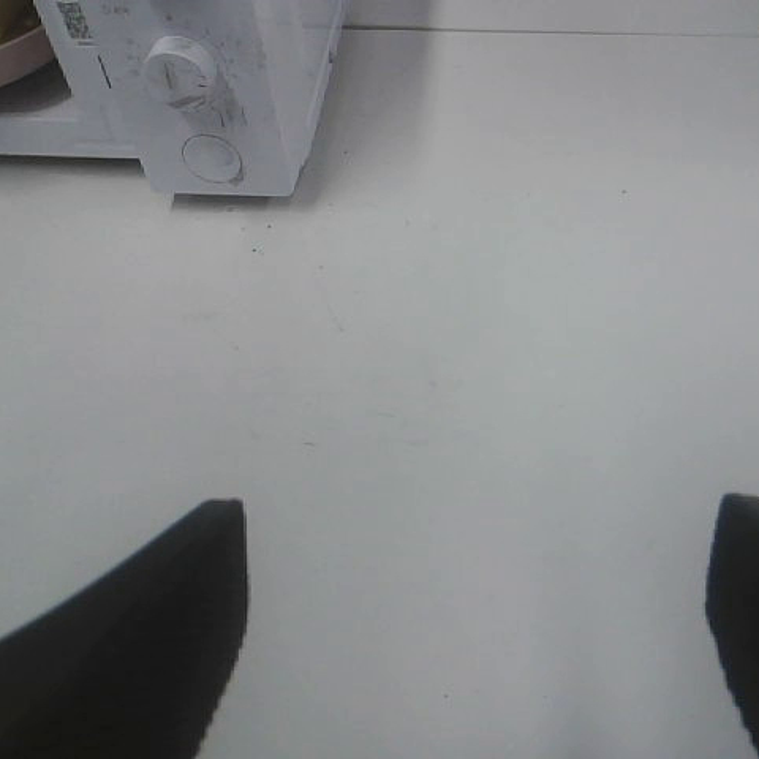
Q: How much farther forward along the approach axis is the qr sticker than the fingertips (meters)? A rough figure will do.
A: 0.37 meters
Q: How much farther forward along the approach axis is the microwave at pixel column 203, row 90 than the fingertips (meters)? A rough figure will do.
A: 0.37 meters
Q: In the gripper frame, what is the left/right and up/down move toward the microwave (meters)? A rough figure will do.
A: 0.15 meters to the left, 0.05 meters up
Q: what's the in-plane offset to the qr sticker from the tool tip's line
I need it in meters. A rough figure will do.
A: 0.21 meters to the left, 0.08 meters up
